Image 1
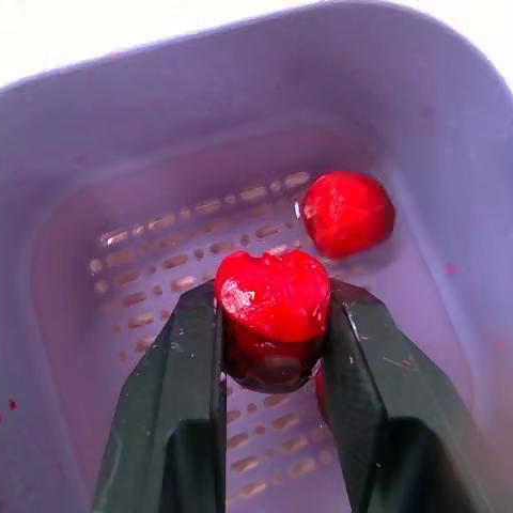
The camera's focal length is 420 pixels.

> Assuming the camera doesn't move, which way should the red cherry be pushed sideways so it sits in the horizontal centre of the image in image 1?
left
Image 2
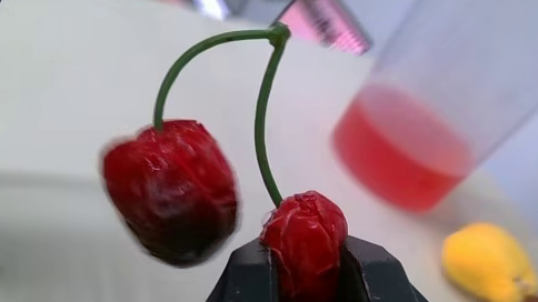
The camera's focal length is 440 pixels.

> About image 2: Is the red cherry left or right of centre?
left
